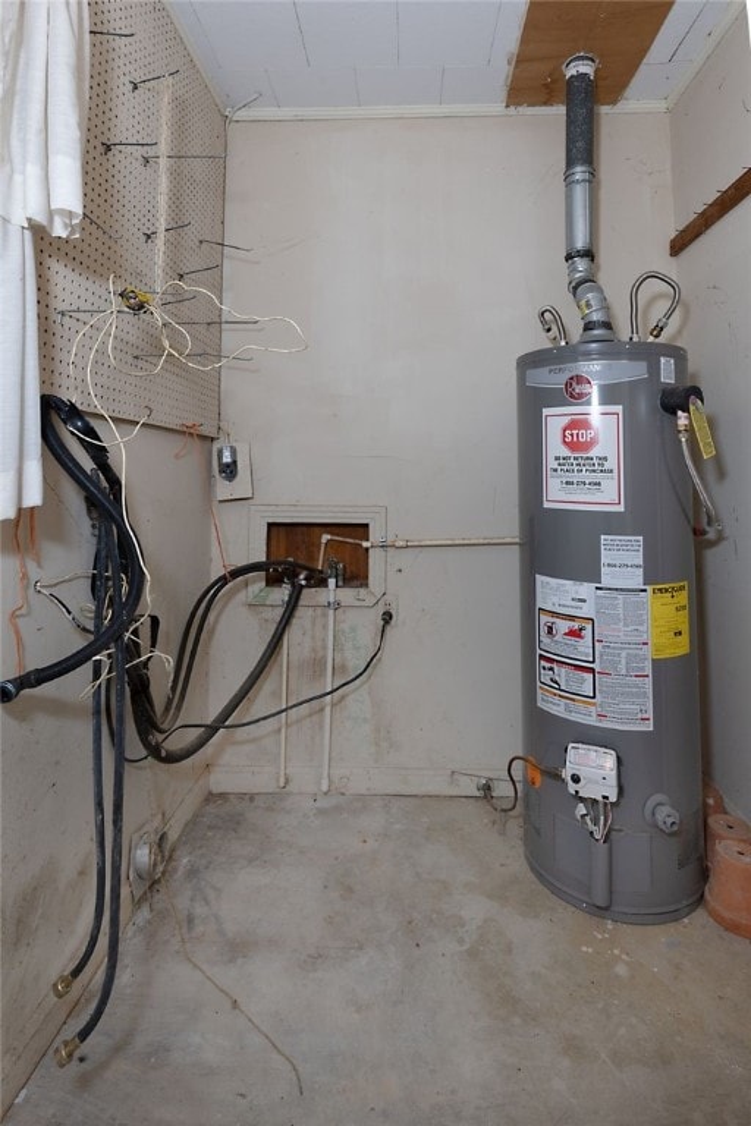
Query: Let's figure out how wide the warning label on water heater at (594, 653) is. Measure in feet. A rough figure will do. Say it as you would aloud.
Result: one foot
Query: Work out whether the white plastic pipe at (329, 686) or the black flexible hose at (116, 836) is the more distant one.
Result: the white plastic pipe
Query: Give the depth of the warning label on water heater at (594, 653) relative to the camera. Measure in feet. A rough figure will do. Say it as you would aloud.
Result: five feet
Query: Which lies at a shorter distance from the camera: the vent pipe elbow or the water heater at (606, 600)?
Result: the water heater
